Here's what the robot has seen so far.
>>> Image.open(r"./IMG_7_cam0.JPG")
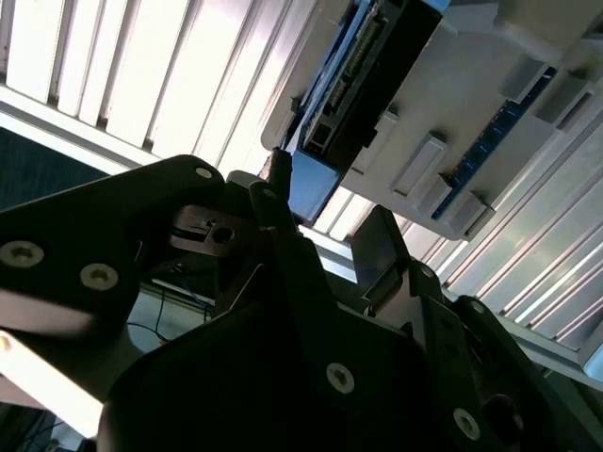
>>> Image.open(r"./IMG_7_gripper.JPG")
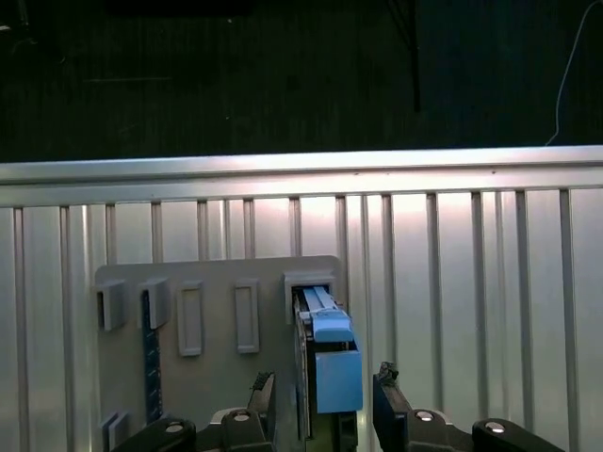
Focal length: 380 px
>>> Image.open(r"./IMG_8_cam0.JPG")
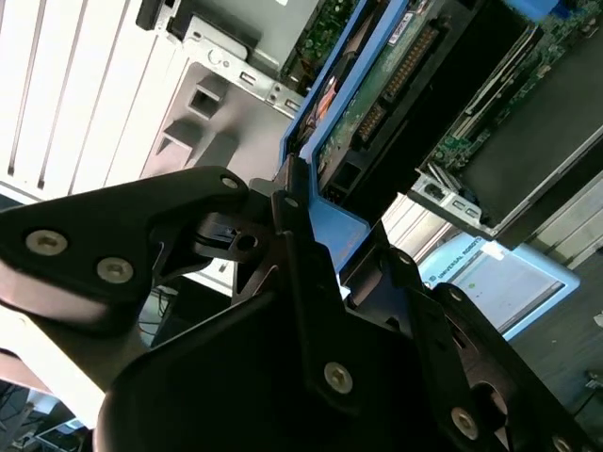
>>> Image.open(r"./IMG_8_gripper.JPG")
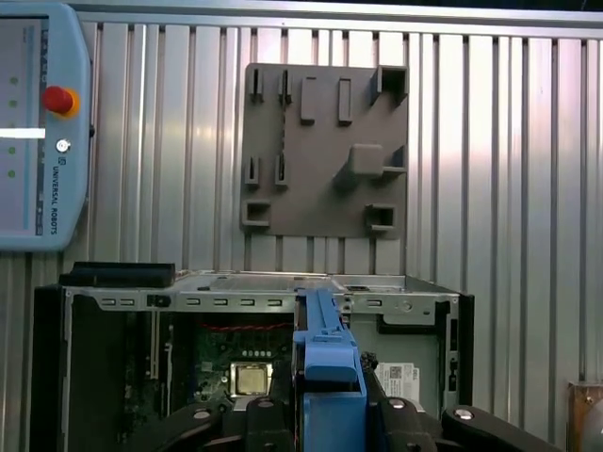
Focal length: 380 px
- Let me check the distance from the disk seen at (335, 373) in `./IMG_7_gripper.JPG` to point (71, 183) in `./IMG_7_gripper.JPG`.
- 0.283 meters
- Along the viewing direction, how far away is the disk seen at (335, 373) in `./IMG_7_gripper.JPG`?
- 0.163 meters
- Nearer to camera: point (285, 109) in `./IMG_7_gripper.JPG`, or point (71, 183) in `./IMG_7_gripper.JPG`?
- point (71, 183) in `./IMG_7_gripper.JPG`
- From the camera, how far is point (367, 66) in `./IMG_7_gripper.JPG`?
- 1.139 meters
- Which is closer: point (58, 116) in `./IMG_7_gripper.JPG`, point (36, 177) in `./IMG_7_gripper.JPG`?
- point (36, 177) in `./IMG_7_gripper.JPG`
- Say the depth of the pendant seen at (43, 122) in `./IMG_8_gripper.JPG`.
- 0.433 meters
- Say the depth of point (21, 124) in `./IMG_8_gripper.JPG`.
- 0.436 meters
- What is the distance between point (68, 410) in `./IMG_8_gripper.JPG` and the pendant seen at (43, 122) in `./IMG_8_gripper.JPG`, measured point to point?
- 0.323 meters
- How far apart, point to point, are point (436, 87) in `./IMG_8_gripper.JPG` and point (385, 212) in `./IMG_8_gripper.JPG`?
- 0.187 meters
